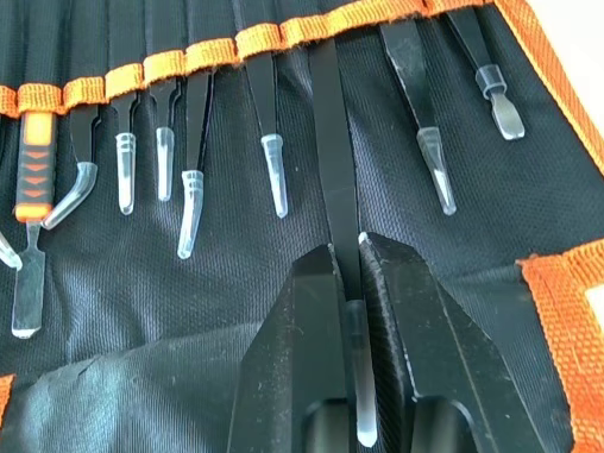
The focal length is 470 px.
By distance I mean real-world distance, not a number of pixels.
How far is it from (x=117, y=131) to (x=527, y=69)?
12.4 cm

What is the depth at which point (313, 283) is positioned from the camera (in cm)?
7.7

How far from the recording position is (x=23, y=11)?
0.536 feet

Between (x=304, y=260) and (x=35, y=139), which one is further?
(x=35, y=139)

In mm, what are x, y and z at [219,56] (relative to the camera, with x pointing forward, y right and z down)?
(144, -26, -53)

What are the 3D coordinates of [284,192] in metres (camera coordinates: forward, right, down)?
(0.127, -0.005, -0.009)

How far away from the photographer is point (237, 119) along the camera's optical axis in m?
0.14

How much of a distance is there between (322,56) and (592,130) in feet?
0.25

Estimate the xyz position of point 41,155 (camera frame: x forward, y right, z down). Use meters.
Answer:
(0.143, -0.081, -0.022)

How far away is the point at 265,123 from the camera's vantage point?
13.4cm

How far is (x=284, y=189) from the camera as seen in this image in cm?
12.7

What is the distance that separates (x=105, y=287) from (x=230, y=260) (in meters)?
0.04

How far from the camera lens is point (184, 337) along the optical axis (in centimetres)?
11.8

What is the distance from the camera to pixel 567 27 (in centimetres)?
13.1

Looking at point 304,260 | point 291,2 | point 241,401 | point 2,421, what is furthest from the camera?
point 291,2

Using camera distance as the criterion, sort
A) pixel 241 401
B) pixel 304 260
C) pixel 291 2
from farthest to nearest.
pixel 291 2, pixel 304 260, pixel 241 401

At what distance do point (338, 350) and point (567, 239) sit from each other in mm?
76

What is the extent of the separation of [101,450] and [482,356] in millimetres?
91

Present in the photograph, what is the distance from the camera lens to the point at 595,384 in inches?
3.61

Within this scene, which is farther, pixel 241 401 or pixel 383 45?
pixel 383 45

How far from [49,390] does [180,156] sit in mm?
71

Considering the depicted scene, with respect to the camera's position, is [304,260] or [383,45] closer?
[304,260]

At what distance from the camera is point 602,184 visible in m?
0.11
